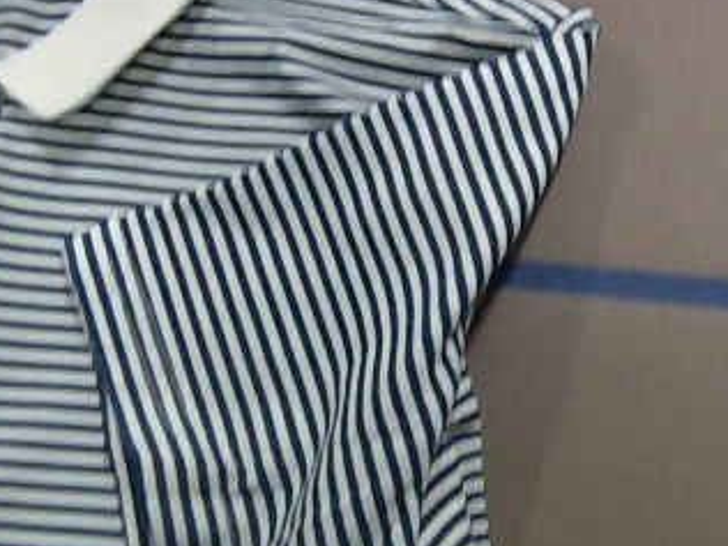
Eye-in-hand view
Which is closer to the camera if you compare the surface at (254, 143) and the surface at (577, 353)? Answer in a sentence.
For the surface at (254, 143) versus the surface at (577, 353), closer to the camera is the surface at (577, 353).
how far between the surface at (471, 109) and the surface at (254, 143)
Answer in a sentence.
distance from the surface at (471, 109) to the surface at (254, 143) is roughly 7.4 centimeters
What's the range from the camera to the surface at (35, 537)? Answer in a sentence.
The distance between the lens and the surface at (35, 537) is 32.5 centimeters.
From where this photo was taken, how far away is the surface at (49, 450)? Answer in a sentence.
The camera is separated from the surface at (49, 450) by 33.4 centimeters.
What's the distance from my viewpoint to the surface at (215, 3)? Answer in a sentence.
The depth of the surface at (215, 3) is 38.6 centimeters.
